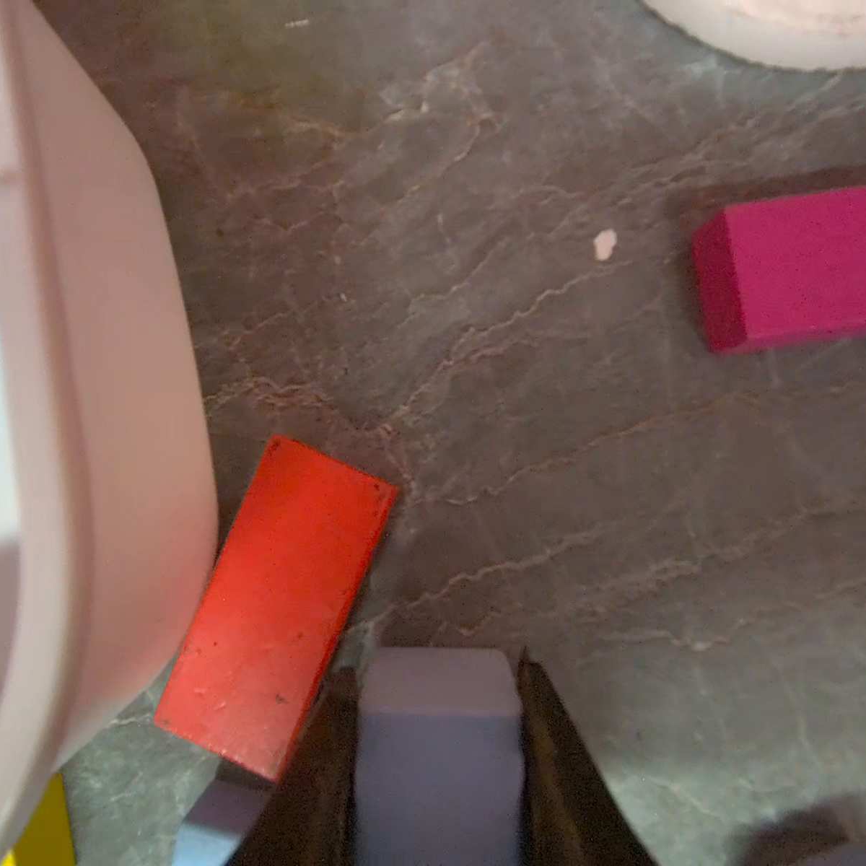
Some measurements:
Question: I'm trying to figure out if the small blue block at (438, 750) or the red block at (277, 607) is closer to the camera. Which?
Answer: small blue block

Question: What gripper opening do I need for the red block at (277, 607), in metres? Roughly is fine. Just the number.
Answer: 0.03

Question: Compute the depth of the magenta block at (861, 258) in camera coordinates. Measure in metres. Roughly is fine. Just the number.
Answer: 0.10

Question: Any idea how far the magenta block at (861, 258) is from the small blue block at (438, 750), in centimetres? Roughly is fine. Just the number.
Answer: 12

